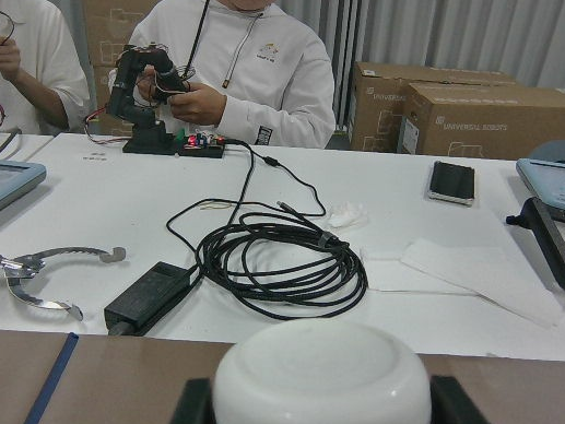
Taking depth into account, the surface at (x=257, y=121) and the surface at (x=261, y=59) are 18 cm apart.
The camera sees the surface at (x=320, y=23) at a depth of 309 cm.
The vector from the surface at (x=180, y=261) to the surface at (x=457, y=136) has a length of 211 cm.
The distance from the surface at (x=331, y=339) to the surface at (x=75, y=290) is 55 cm.
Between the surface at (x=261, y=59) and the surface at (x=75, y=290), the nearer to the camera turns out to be the surface at (x=75, y=290).
